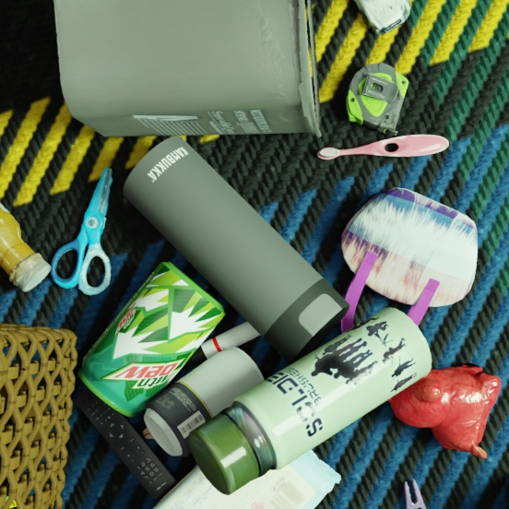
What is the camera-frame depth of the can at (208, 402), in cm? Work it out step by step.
Opposite edges: (155, 442), (246, 353)
True size parallel to the image plane: about 12.7 cm
Size in pixels = sqrt((246 - 155)^2 + (442 - 353)^2) = 127 px
Focal length: about 850 px
Distance = focal length * true size / size in pixels = 850 * 12.7 / 127 = 85.0 cm
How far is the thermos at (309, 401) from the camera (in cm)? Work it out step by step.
Opposite edges: (200, 470), (422, 332)
True size parallel to the image plane: about 23.8 cm
Size in pixels = sqrt((422 - 200)^2 + (470 - 332)^2) = 261 px
Distance = focal length * true size / size in pixels = 850 * 23.8 / 261 = 77.5 cm
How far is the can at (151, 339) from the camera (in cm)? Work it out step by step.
Opposite edges: (196, 284), (100, 400)
True size parallel to the image plane: about 15.1 cm
Size in pixels = sqrt((196 - 100)^2 + (400 - 284)^2) = 151 px
Distance = focal length * true size / size in pixels = 850 * 15.1 / 151 = 85.0 cm
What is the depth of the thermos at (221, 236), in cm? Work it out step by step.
Opposite edges: (142, 158), (325, 340)
True size parallel to the image plane: about 25.3 cm
Size in pixels = sqrt((325 - 142)^2 + (340 - 158)^2) = 258 px
Distance = focal length * true size / size in pixels = 850 * 25.3 / 258 = 83.4 cm
